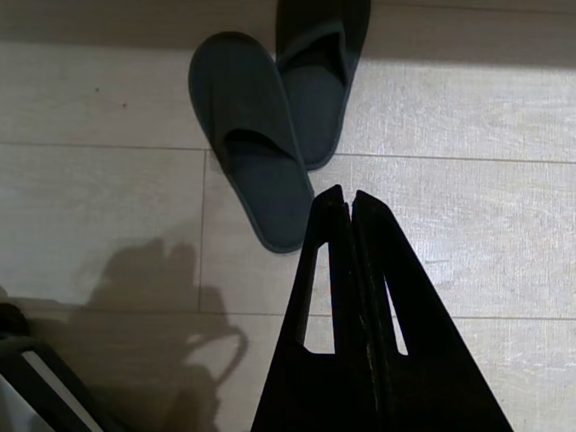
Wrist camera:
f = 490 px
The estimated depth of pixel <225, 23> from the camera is 61 centimeters.
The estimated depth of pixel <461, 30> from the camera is 61 centimeters.
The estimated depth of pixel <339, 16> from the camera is 57 centimeters.
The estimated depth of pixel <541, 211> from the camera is 60 centimeters.
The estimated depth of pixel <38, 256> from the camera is 59 centimeters.
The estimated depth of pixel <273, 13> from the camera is 61 centimeters.
